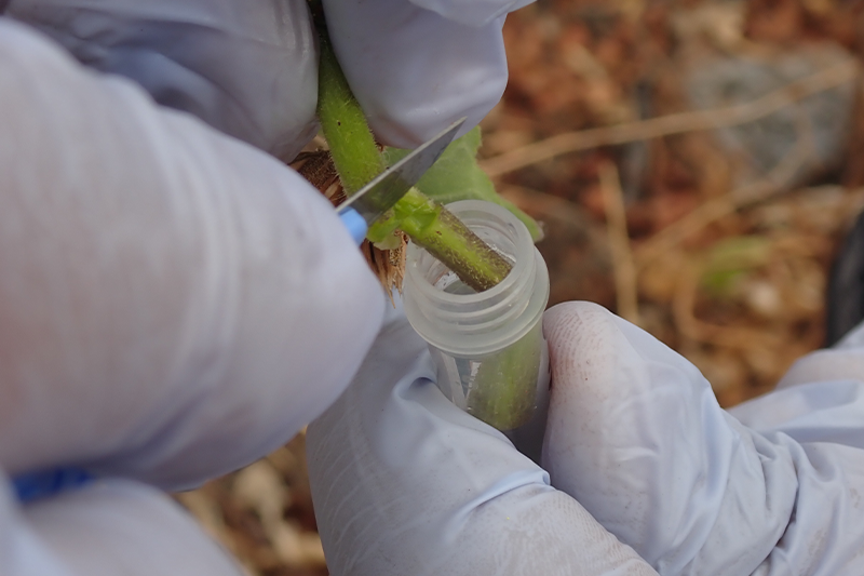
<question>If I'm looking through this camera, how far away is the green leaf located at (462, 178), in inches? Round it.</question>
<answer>It's roughly 4 inches from the lens.</answer>
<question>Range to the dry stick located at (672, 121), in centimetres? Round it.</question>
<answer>20 centimetres from the camera.</answer>
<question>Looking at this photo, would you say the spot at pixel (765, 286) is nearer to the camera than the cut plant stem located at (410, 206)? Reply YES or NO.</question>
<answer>NO</answer>
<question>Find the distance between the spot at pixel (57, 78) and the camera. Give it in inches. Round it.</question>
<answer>Roughly 2 inches from the viewpoint.</answer>
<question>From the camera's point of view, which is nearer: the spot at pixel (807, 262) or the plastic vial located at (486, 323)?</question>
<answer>The plastic vial located at (486, 323), I think.</answer>
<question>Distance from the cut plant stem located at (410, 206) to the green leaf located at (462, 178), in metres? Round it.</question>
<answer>Roughly 0.02 metres.</answer>
